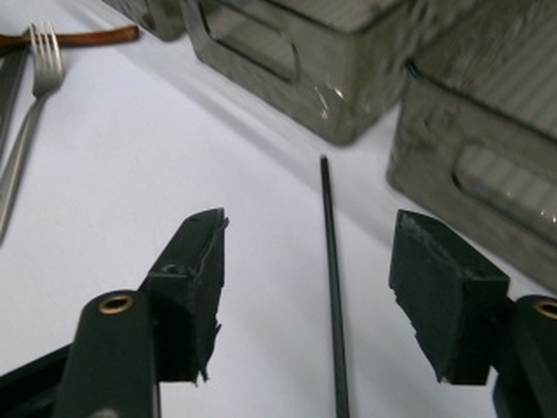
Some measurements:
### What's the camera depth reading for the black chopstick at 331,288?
7 in

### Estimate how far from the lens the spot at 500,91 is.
9 in

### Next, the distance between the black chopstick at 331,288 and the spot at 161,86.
8 in

